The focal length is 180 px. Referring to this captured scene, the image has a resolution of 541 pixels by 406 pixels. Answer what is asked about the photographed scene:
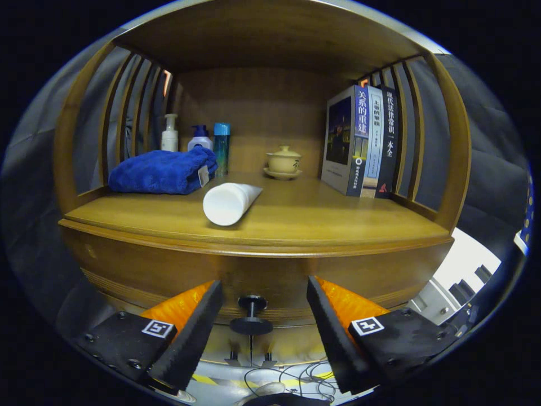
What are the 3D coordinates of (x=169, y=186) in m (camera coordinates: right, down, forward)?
(-0.157, -0.030, 0.257)

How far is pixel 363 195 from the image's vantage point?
33.0 centimetres

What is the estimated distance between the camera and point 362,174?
316 millimetres

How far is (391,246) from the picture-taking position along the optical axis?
0.503 ft

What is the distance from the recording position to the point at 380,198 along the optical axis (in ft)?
1.096

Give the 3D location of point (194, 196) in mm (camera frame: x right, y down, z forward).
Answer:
(-113, -12, 260)

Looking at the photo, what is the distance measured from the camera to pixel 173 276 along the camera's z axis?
0.145 meters

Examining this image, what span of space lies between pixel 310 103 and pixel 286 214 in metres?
0.441

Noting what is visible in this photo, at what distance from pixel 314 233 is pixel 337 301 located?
0.252ft

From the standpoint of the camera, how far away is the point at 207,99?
44.7cm

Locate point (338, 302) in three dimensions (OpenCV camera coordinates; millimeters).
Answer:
(47, 77, 102)

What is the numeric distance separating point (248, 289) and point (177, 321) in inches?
3.26

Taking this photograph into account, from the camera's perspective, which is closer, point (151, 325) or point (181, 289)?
point (151, 325)

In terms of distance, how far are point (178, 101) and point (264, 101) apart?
271 mm

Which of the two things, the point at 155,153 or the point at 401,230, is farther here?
the point at 155,153

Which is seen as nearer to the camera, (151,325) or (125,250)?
(151,325)

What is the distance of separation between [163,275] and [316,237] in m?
0.153

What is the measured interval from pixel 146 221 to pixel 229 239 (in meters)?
0.096

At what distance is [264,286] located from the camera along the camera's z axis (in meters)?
0.151

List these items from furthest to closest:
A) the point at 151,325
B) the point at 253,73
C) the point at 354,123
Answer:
the point at 253,73 → the point at 354,123 → the point at 151,325

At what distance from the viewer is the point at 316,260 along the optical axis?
145mm

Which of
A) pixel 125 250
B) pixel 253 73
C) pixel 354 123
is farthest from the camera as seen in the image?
pixel 253 73

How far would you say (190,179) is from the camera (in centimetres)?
28.7
